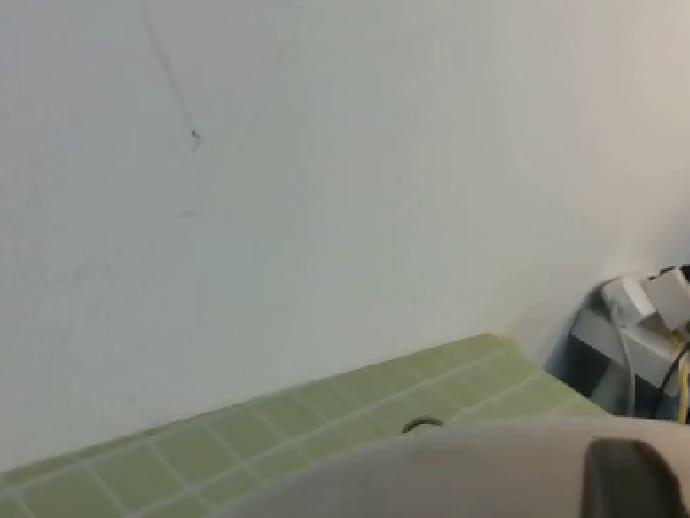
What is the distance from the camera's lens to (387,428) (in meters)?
0.866

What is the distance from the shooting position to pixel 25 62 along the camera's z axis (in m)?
0.469

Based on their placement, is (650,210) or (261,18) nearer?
(261,18)

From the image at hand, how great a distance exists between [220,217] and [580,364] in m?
0.803

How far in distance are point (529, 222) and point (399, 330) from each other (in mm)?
171

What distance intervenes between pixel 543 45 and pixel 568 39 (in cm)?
3.6

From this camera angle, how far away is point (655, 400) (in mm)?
1295

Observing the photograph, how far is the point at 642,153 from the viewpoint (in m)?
1.107

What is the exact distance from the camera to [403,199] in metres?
0.794

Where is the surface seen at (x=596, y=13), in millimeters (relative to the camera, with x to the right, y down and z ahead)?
(203, -199, 859)

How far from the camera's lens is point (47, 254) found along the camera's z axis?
54.9cm

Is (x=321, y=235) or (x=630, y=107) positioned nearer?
(x=321, y=235)

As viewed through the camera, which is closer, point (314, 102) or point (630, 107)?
point (314, 102)

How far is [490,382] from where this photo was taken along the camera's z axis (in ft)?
3.388

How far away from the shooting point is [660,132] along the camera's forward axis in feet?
3.640

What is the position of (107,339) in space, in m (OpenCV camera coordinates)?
(-0.137, 0.047, 0.626)

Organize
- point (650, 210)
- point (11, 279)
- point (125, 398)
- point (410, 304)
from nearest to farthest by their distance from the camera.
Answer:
1. point (11, 279)
2. point (125, 398)
3. point (410, 304)
4. point (650, 210)

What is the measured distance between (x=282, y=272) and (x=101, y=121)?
22.9cm

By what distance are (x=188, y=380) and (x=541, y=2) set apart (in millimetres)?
372

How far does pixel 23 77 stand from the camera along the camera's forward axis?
47.3 centimetres

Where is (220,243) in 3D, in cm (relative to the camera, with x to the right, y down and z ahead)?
(-7.6, -0.9, 65.6)

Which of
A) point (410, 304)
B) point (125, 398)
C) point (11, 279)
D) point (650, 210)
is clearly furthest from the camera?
point (650, 210)

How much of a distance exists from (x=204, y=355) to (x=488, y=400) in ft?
1.188
